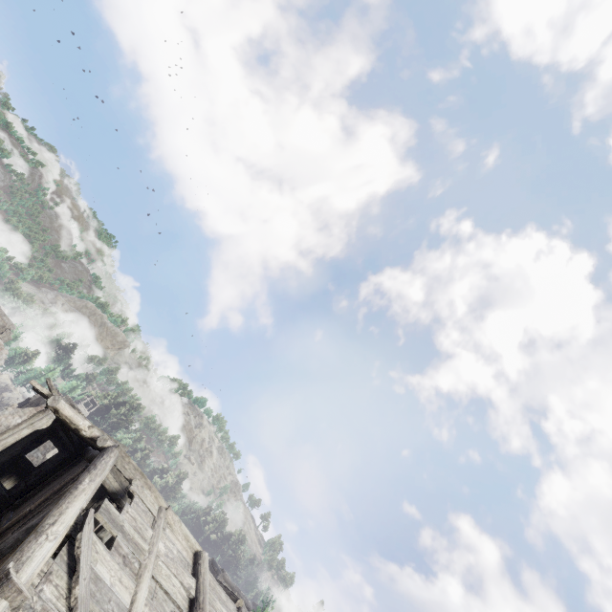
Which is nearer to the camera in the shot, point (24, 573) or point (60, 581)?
point (24, 573)

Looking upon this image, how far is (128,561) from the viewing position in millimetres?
7391

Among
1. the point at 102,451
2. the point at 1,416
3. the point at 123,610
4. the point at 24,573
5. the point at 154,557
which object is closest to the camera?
the point at 24,573

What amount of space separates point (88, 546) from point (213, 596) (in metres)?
5.56

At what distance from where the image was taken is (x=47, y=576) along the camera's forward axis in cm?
539

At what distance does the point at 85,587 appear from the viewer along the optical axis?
578 cm

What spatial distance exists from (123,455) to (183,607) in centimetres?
443

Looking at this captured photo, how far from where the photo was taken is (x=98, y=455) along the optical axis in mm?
9172

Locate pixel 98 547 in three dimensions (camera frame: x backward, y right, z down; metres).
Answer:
(-6.79, -4.62, 5.36)

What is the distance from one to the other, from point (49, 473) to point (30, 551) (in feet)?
28.9

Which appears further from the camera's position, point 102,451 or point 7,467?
point 7,467

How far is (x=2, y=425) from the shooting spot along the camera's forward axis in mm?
29594

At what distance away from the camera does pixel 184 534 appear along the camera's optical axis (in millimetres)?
10141

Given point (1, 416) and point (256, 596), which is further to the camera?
point (256, 596)

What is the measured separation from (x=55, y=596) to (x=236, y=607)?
7684 millimetres

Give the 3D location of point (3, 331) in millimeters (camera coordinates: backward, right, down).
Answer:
(-31891, -31542, 2641)

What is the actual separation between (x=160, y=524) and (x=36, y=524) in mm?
3556

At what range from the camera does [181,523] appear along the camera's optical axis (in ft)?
33.4

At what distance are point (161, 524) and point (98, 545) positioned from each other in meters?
2.78

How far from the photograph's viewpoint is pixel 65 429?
41.2 feet

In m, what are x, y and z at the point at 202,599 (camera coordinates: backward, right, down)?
(-8.53, -2.89, 8.17)

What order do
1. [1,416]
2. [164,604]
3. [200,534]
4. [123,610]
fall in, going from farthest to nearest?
[200,534] → [1,416] → [164,604] → [123,610]

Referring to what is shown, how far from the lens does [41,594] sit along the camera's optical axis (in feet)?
16.8
